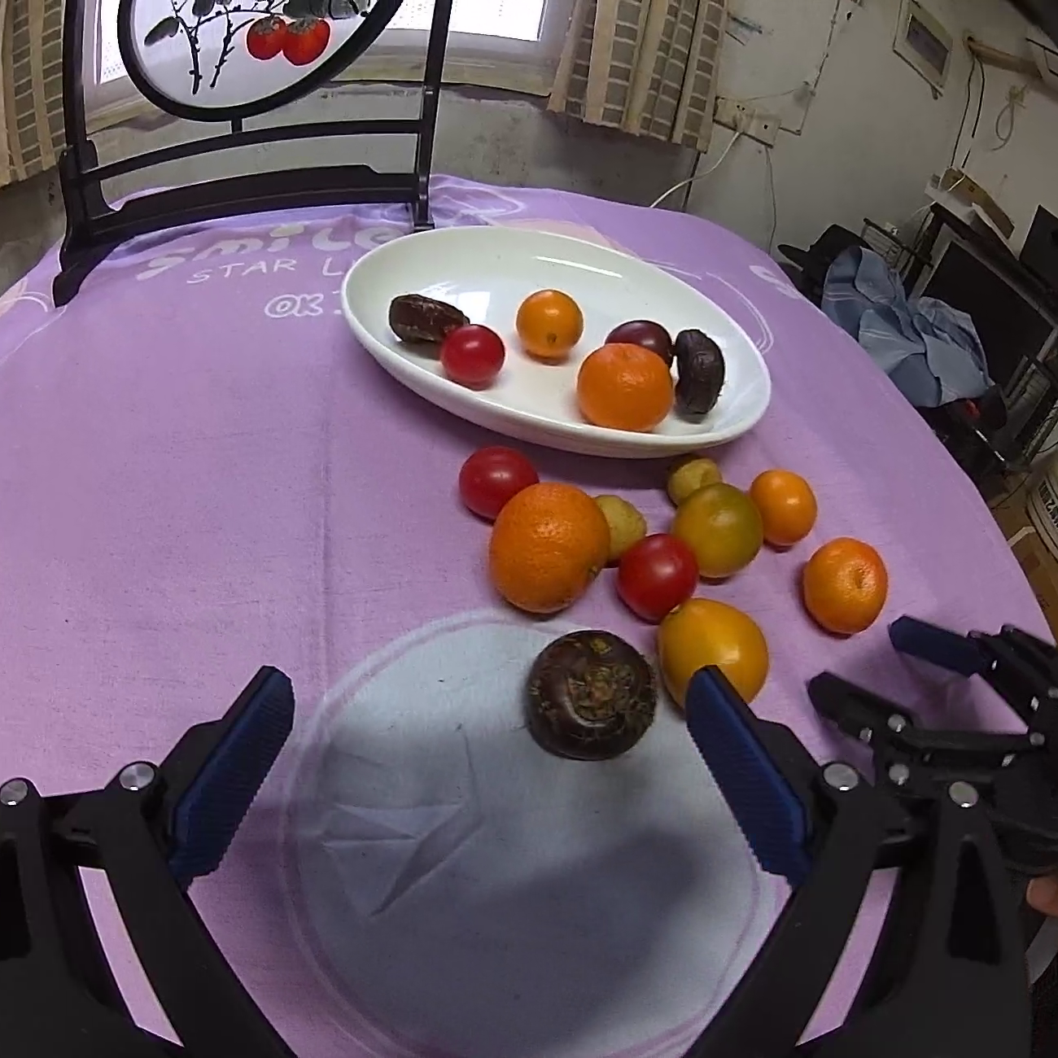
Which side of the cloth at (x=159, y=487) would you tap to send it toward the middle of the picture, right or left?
left

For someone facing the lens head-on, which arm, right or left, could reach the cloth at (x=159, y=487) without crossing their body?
right

